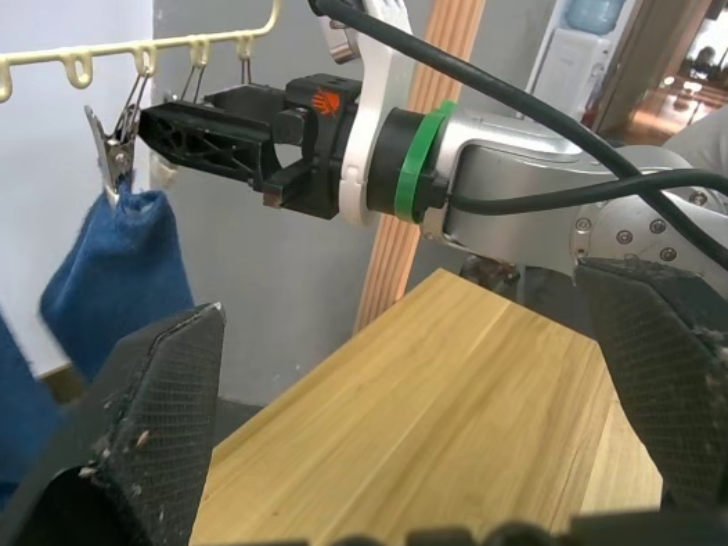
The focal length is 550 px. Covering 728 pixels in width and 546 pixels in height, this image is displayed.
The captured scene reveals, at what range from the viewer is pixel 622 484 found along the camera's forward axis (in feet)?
1.371

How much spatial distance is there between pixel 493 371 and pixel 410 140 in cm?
33.4

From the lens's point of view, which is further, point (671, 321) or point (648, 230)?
point (648, 230)

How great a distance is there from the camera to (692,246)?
200mm

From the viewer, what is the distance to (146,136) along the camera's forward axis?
263 mm

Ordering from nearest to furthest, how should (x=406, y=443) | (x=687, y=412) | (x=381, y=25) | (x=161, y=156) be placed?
(x=687, y=412) < (x=381, y=25) < (x=161, y=156) < (x=406, y=443)

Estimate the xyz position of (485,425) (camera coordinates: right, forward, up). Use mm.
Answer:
(97, 442, -122)

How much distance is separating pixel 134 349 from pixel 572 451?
1.412 ft

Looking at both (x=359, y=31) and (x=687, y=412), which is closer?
(x=687, y=412)

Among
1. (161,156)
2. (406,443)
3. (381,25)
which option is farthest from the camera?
(406,443)

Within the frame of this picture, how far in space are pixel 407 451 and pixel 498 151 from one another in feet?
0.828

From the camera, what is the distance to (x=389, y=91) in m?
0.228

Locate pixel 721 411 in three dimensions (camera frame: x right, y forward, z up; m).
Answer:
(0.043, 0.066, -0.017)

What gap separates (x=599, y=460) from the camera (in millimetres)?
436

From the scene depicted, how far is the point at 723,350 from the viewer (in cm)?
6.7

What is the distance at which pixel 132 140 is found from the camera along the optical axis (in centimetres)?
26.5

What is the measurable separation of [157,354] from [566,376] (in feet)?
1.669

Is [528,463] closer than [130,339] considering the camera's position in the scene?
No

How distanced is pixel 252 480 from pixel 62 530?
0.306 m

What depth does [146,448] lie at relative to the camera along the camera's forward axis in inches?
2.73

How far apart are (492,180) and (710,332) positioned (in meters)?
0.161

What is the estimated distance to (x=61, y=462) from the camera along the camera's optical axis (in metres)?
0.062

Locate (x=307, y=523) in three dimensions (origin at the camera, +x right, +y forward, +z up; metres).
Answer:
(-0.034, 0.330, -0.151)
